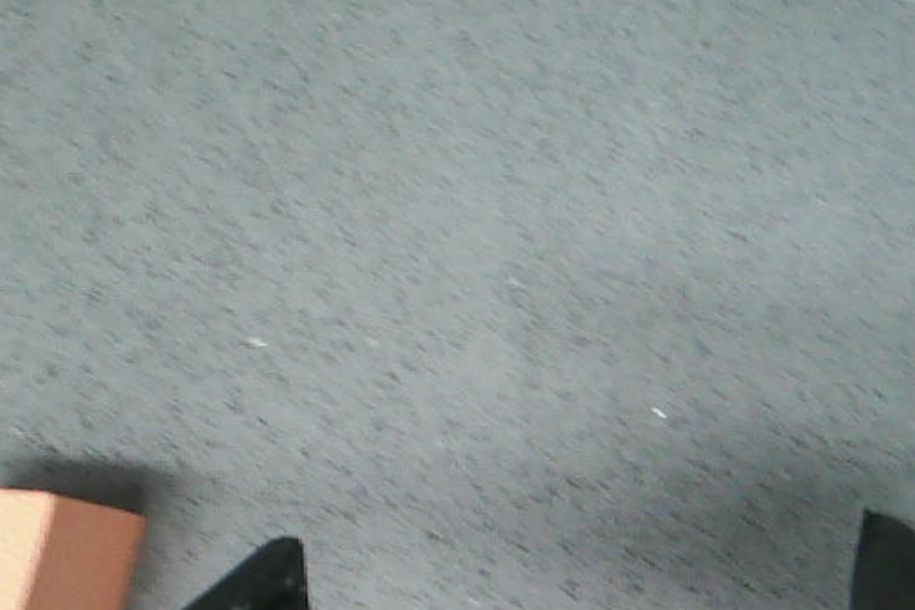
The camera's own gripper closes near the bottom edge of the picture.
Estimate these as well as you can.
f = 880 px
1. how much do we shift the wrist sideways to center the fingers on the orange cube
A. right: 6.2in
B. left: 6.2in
B
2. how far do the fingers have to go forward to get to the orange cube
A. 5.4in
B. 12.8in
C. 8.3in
A
